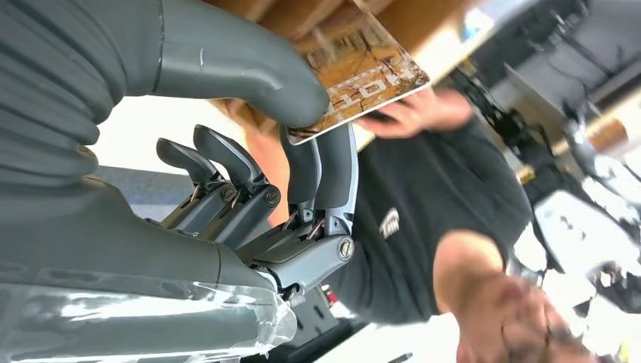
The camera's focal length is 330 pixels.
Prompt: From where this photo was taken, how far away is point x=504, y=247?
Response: 62.6 centimetres

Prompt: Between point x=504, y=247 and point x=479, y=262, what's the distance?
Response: 8.8 centimetres

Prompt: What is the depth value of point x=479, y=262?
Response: 57.8 centimetres

